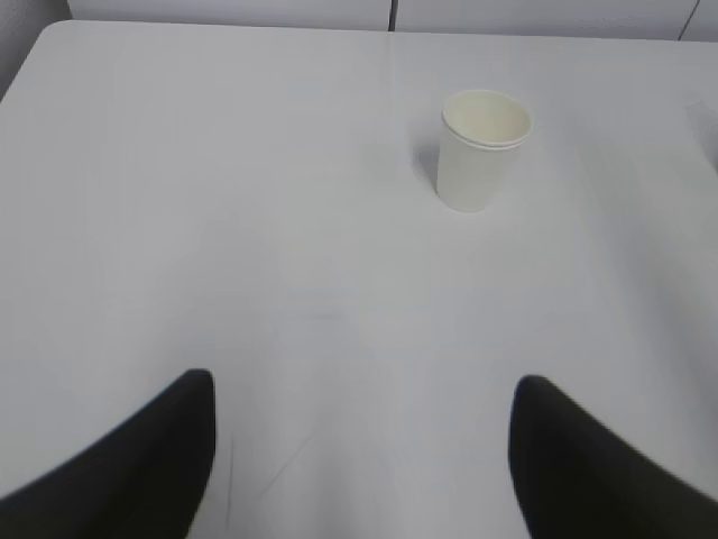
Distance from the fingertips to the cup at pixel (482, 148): 334 mm.
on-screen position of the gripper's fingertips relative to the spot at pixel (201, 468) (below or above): Above.
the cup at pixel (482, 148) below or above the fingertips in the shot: Above.
